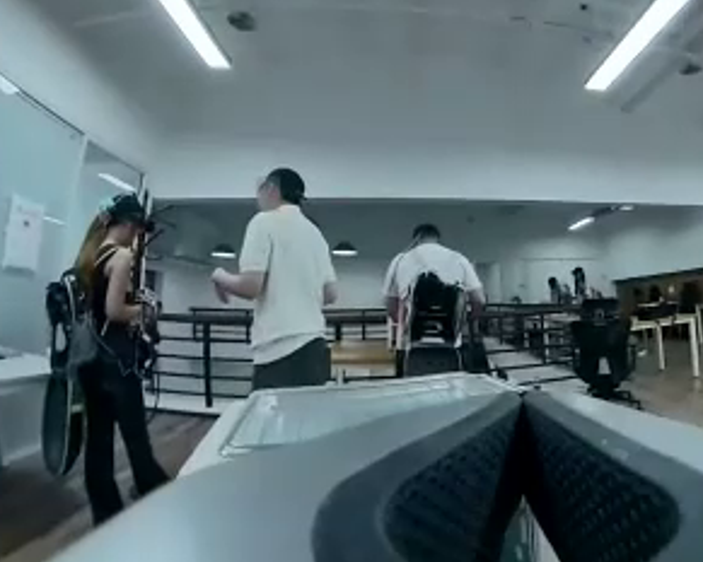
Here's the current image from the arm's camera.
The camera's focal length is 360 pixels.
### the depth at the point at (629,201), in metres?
3.172 m

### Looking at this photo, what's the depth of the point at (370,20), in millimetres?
2885 mm

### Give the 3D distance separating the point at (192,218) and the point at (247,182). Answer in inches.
46.4 in

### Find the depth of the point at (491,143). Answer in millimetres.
3357 mm

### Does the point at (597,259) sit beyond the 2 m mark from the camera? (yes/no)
yes

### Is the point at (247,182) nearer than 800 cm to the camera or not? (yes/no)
yes

